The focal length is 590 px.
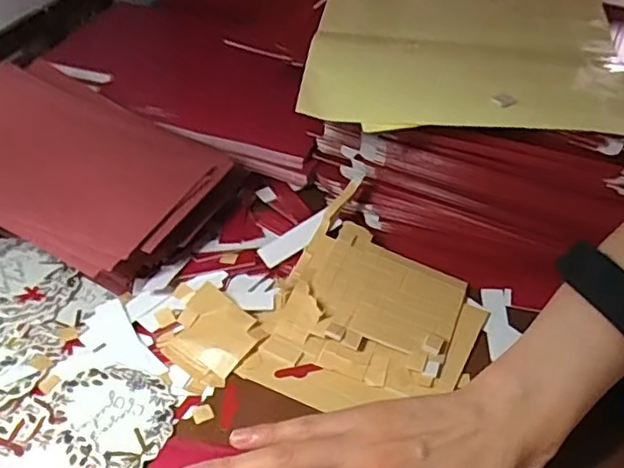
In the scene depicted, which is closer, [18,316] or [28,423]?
[28,423]

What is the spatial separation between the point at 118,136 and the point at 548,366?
0.322 meters

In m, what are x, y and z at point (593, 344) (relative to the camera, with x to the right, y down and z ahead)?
(0.132, 0.051, 0.256)

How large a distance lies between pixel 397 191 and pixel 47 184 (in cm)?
22.4

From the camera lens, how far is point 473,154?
0.392 meters

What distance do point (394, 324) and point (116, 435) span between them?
16.4cm

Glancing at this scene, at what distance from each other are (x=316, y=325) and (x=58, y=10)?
0.449 m

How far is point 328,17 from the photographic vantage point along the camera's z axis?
44.9 cm

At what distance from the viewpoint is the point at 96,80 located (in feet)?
1.752

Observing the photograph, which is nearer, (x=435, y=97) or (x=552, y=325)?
(x=552, y=325)

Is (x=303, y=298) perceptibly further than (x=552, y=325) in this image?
Yes

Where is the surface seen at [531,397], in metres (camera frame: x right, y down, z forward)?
(0.104, 0.077, 0.259)

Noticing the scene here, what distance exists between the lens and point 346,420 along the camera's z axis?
280 mm

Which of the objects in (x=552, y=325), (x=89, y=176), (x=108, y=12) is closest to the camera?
(x=552, y=325)

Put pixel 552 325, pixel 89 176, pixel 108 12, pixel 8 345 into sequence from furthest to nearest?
pixel 108 12 → pixel 89 176 → pixel 8 345 → pixel 552 325

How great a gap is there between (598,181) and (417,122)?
12.5 centimetres

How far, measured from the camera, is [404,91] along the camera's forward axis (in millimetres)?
382

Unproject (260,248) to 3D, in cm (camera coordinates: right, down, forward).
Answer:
(-3.2, 1.2, 40.2)

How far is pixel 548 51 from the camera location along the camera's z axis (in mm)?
414

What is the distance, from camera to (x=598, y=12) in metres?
0.467

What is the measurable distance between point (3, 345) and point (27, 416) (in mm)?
54

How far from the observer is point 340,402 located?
0.330m

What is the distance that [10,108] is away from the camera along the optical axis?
1.470 ft
